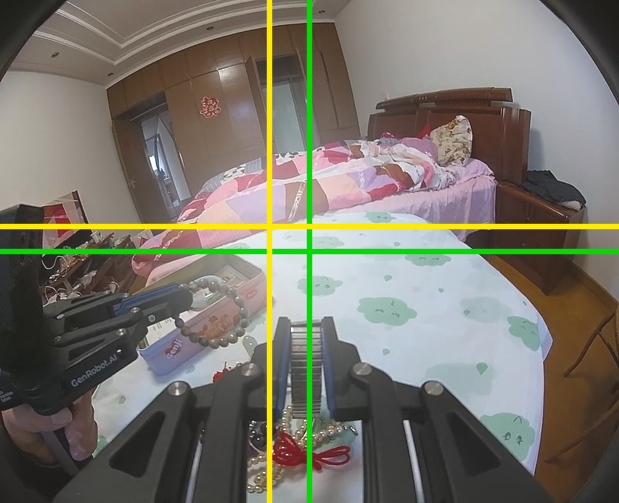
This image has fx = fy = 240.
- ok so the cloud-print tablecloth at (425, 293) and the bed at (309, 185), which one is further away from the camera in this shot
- the bed
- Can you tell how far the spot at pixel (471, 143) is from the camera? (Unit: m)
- 1.08 m
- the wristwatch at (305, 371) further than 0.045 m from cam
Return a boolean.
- true
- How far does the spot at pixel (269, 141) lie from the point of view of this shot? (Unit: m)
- 2.83 m
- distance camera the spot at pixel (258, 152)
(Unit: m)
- 3.04 m
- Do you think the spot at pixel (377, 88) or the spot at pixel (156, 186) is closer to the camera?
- the spot at pixel (377, 88)
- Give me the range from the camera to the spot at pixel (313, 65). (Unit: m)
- 2.45 m
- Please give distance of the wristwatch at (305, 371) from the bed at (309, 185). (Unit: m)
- 0.98 m
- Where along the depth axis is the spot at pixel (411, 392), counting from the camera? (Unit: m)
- 0.06 m
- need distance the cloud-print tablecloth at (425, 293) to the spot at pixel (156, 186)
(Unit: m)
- 4.35 m
